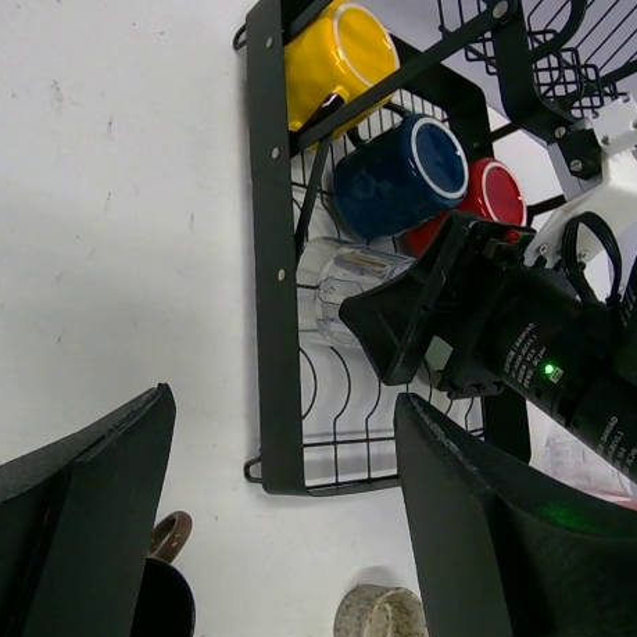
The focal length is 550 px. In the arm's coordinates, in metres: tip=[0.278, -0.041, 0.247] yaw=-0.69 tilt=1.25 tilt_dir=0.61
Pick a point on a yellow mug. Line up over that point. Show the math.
Yellow mug: pixel (342, 54)
Spot straight below the gripper: (57, 445)
Offset right in the picture ≈ 0.126 m
Offset up in the picture ≈ 0.274 m
Picture right, in the arm's axes = (cos(yaw), sin(yaw)) = (cos(-0.69), sin(-0.69)) = (0.771, -0.637)
Picture up, in the arm's axes = (-sin(yaw), cos(yaw)) = (0.637, 0.771)
Move = offset right · picture right + offset up · picture up = 0.126 · (0.771, -0.637) + 0.274 · (0.637, 0.771) = (0.272, 0.131) m
Target = tip + move = (0.278, -0.041) + (0.272, 0.131) = (0.550, 0.090) m
Length of the move = √(0.272² + 0.131²) = 0.302 m
Lined up before moving (within 0.02 m)? 0.302 ≥ 0.02, so no
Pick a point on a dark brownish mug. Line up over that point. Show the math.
Dark brownish mug: pixel (163, 625)
Spot straight below the gripper: (57, 445)
Offset right in the picture ≈ 0.046 m
Offset up in the picture ≈ -0.094 m
Picture right, in the arm's axes = (cos(yaw), sin(yaw)) = (cos(-0.69), sin(-0.69)) = (0.771, -0.637)
Picture up, in the arm's axes = (-sin(yaw), cos(yaw)) = (0.637, 0.771)
Move = offset right · picture right + offset up · picture up = 0.046 · (0.771, -0.637) + (-0.094) · (0.637, 0.771) = (-0.024, -0.102) m
Target = tip + move = (0.278, -0.041) + (-0.024, -0.102) = (0.254, -0.143) m
Length of the move = √((-0.024)² + (-0.102)²) = 0.105 m
Lined up before moving (within 0.02 m)? 0.105 ≥ 0.02, so no
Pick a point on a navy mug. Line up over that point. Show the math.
Navy mug: pixel (400, 179)
Spot straight below the gripper: (57, 445)
Offset right in the picture ≈ 0.207 m
Offset up in the picture ≈ 0.213 m
Picture right, in the arm's axes = (cos(yaw), sin(yaw)) = (cos(-0.69), sin(-0.69)) = (0.771, -0.637)
Picture up, in the arm's axes = (-sin(yaw), cos(yaw)) = (0.637, 0.771)
Move = offset right · picture right + offset up · picture up = 0.207 · (0.771, -0.637) + 0.213 · (0.637, 0.771) = (0.295, 0.032) m
Target = tip + move = (0.278, -0.041) + (0.295, 0.032) = (0.573, -0.009) m
Length of the move = √(0.295² + 0.032²) = 0.297 m
Lined up before moving (within 0.02 m)? 0.297 ≥ 0.02, so no
